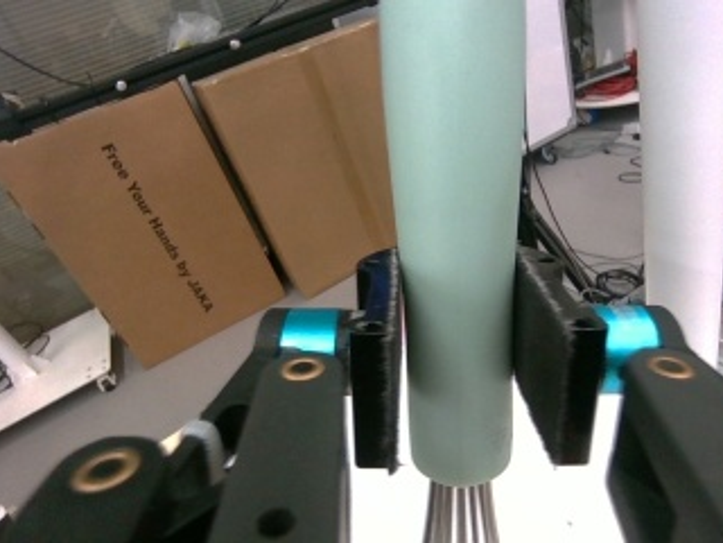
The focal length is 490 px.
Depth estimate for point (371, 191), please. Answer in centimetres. 206.4 centimetres
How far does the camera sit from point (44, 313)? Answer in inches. 98.4 inches
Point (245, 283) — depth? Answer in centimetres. 209.4 centimetres
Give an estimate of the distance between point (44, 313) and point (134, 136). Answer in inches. 50.0 inches
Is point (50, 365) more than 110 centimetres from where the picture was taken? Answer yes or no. yes
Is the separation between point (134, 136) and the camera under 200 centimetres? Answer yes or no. yes
